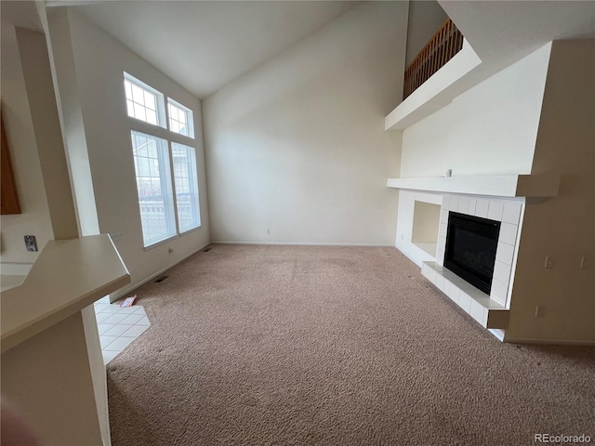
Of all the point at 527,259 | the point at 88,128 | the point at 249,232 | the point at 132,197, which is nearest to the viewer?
the point at 527,259

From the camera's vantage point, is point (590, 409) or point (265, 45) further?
point (265, 45)

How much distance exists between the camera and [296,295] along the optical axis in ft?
9.52

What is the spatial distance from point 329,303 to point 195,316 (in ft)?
4.80

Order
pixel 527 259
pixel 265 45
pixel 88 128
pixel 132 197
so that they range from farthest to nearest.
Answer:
1. pixel 265 45
2. pixel 132 197
3. pixel 88 128
4. pixel 527 259

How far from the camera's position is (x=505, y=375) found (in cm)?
170

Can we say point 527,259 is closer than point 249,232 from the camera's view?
Yes

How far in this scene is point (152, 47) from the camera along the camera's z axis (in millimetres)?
3059

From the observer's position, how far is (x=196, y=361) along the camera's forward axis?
1.83m

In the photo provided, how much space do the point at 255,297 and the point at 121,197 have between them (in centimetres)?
205

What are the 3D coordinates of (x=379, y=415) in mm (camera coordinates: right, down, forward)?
(499, 1171, 1420)

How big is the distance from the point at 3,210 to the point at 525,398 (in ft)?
12.0

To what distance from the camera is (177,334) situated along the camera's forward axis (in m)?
2.16

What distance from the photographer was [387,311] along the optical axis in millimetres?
2535

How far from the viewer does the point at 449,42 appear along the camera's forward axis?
285cm

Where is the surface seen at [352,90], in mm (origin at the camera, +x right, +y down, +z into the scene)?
(1074, -2572, 4543)

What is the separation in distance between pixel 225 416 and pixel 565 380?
2.36 meters

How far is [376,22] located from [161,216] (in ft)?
16.9

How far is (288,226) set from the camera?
5090 mm

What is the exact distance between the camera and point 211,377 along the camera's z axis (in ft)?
5.54

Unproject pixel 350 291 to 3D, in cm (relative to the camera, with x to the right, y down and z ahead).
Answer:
(67, 88, 300)

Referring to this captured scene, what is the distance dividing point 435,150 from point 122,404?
4.21 m

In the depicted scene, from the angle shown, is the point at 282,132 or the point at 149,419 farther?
the point at 282,132
